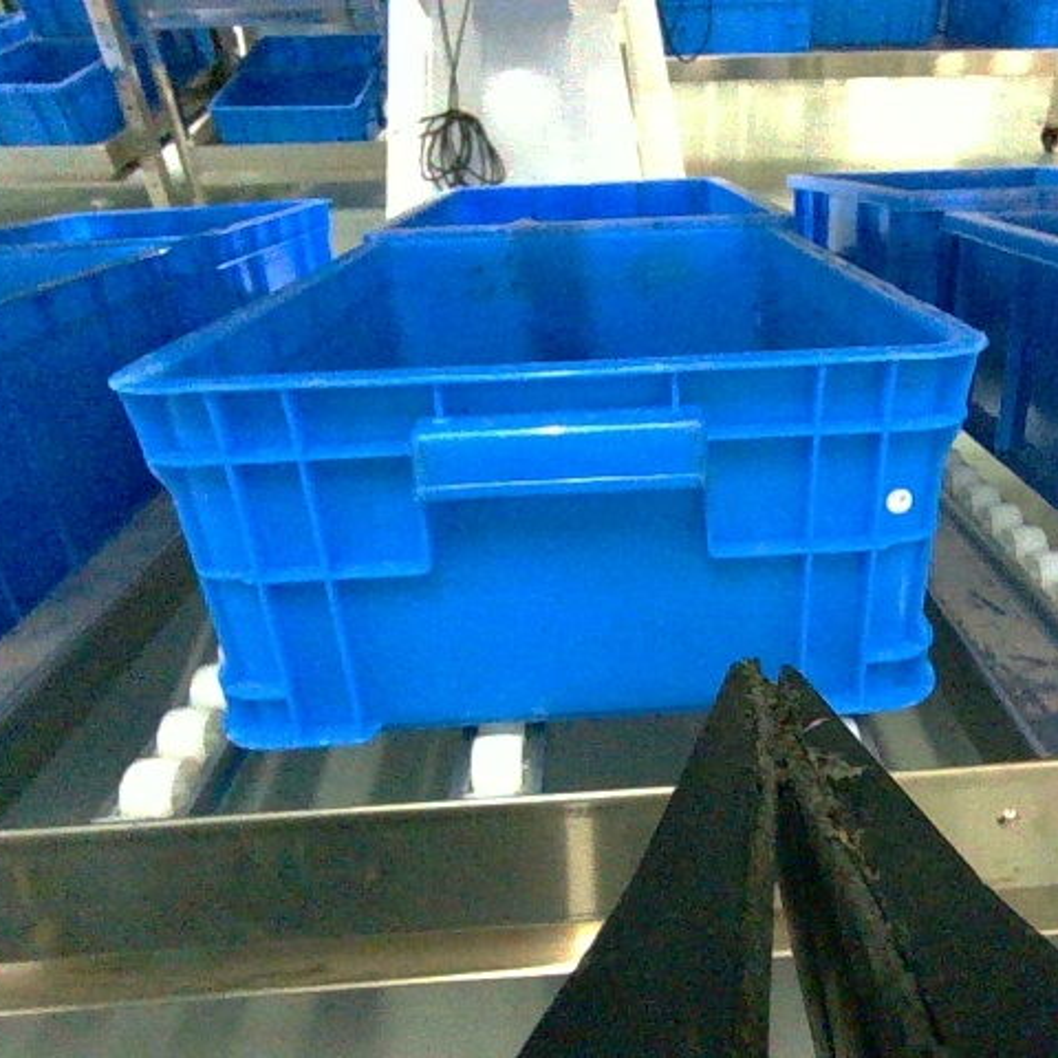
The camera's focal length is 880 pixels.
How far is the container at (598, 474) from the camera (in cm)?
33.2
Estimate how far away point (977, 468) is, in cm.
72.6
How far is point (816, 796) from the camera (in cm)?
7.7
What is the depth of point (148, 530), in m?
0.549
